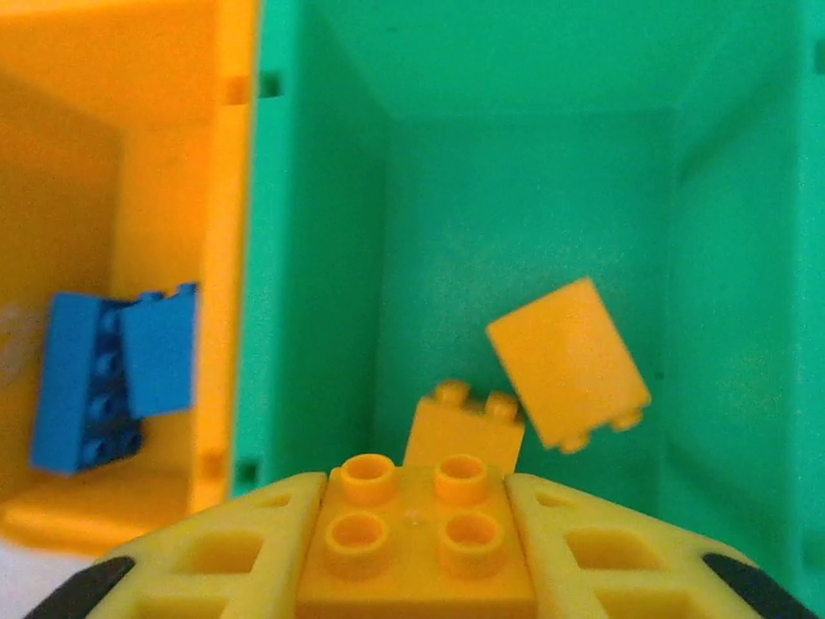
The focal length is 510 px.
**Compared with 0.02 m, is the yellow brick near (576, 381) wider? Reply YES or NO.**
YES

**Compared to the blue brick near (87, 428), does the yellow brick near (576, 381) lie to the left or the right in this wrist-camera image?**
right

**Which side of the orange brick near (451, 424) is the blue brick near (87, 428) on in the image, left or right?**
left

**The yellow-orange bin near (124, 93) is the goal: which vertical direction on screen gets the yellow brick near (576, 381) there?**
up

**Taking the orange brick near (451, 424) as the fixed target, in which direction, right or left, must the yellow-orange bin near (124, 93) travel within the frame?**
right

